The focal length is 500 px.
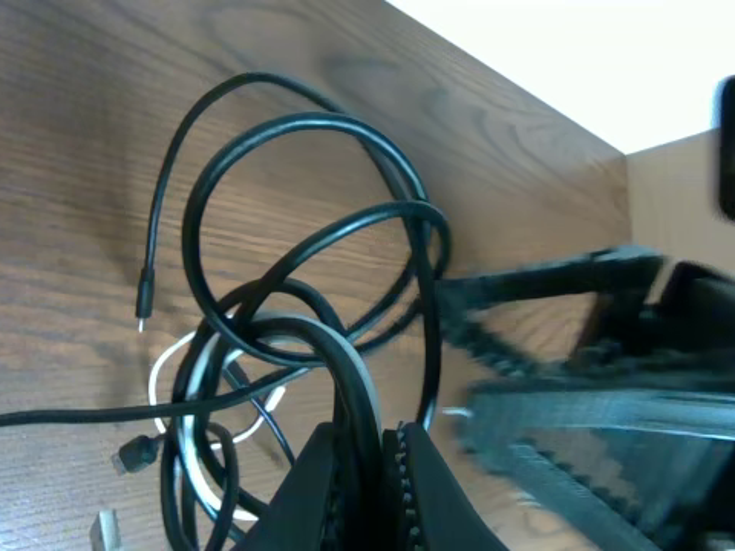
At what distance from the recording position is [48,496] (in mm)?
263

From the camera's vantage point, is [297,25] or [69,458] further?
[297,25]

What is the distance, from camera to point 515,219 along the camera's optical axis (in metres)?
0.61

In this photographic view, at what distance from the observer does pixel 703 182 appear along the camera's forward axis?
809mm

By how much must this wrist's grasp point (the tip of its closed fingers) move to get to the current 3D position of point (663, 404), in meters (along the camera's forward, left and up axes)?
(0.004, -0.060, 0.008)

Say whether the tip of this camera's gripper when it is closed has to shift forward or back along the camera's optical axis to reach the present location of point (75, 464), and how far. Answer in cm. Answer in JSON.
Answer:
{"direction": "forward", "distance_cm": 17.8}

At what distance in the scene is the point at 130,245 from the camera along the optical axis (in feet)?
1.00

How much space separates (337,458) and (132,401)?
0.833 feet

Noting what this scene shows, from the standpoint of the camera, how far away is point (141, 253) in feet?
1.01

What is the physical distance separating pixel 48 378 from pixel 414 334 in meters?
0.29

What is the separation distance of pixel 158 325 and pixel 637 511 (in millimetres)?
278

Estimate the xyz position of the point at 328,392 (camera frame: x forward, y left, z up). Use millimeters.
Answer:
(394, 31, -93)

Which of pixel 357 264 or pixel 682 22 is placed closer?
pixel 357 264

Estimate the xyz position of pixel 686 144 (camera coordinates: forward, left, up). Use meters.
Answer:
(0.832, -0.542, 0.222)

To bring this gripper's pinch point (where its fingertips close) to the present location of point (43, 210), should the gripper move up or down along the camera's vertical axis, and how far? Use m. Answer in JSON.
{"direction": "up", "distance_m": 0.070}

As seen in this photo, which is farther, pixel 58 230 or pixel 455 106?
pixel 455 106

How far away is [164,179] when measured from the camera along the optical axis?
32.1 cm

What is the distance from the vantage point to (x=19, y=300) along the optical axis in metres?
0.26

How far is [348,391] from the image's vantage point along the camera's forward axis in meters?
0.09

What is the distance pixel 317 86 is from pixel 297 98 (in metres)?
0.03

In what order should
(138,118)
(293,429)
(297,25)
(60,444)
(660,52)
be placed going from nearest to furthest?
1. (60,444)
2. (138,118)
3. (293,429)
4. (297,25)
5. (660,52)

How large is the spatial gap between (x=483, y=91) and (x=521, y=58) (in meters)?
0.06

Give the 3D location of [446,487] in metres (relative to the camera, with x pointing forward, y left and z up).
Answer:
(0.068, -0.011, -0.029)

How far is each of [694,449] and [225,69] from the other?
362 mm

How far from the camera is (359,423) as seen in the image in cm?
8.8

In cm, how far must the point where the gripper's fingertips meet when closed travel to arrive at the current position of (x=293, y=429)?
29.1

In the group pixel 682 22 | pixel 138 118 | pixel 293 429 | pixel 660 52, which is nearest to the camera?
pixel 138 118
